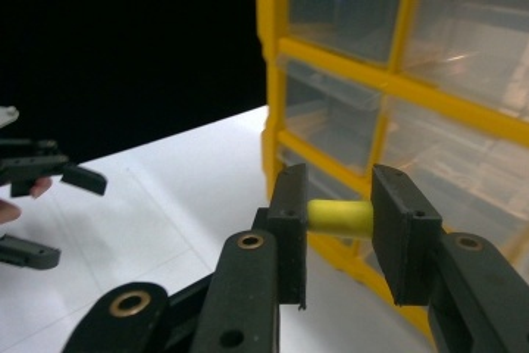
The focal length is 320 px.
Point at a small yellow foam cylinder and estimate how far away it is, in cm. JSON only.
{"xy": [340, 218], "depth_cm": 9.1}
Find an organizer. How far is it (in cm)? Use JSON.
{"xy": [462, 91], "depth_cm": 19.4}
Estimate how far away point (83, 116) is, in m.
0.899
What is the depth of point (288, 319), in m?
0.297
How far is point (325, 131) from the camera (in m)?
0.296
